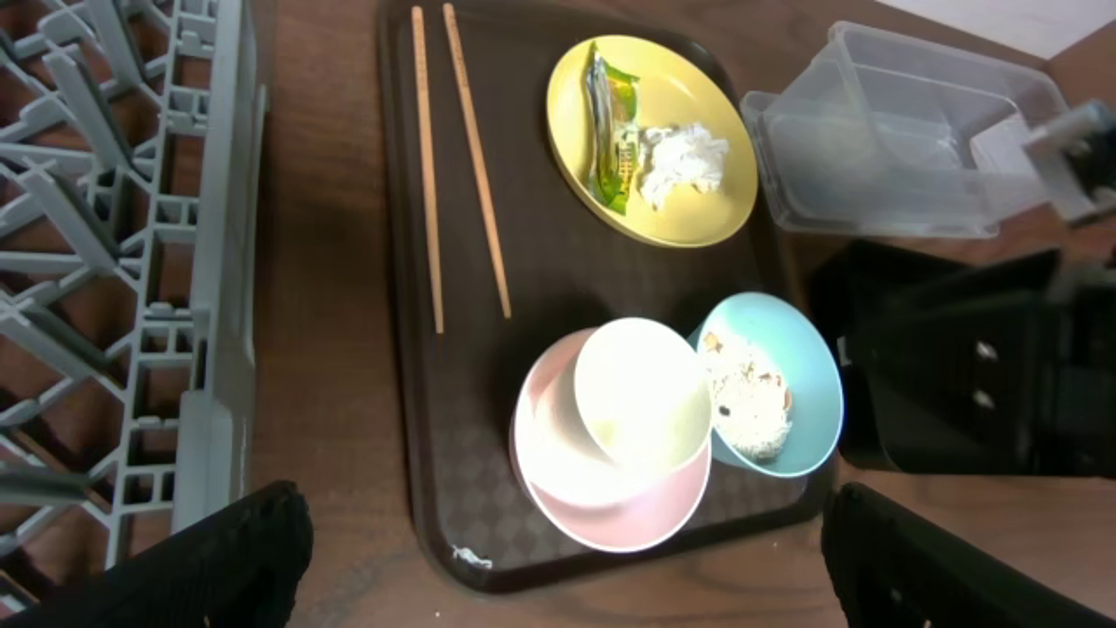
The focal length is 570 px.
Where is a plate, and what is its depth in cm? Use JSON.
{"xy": [700, 218], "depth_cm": 43.7}
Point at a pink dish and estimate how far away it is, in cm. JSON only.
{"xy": [625, 525], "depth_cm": 30.8}
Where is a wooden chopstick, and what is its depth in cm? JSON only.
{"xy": [490, 234], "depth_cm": 36.3}
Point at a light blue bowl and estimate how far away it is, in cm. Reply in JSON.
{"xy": [754, 314], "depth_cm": 39.9}
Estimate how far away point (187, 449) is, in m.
0.18
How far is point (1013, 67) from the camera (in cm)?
53.5
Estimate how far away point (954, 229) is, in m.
0.58
